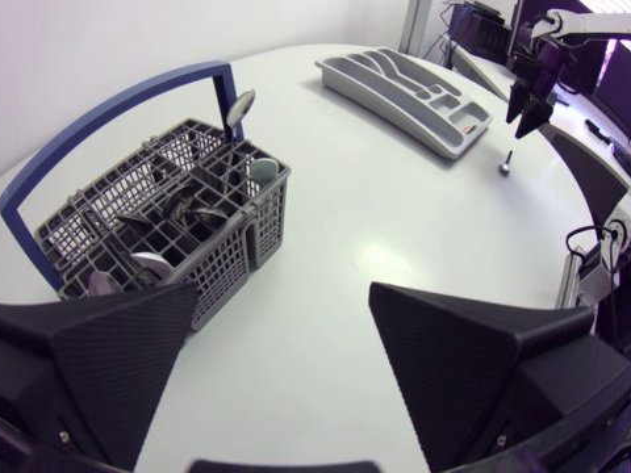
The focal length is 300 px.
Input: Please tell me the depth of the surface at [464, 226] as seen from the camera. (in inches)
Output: 16.3
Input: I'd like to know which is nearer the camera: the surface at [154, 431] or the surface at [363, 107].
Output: surface at [154, 431]
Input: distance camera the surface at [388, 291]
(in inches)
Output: 3.8
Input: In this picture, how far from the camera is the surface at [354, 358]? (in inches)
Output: 11.9
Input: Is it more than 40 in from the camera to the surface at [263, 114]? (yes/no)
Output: No
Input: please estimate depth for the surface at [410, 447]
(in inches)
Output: 8.5
